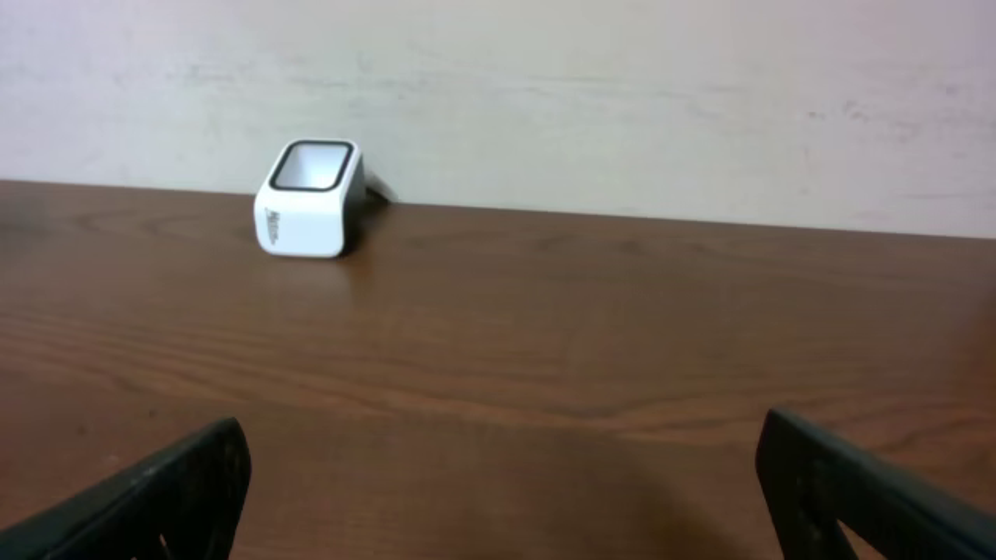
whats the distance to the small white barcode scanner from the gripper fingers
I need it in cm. approx 43.4 centimetres
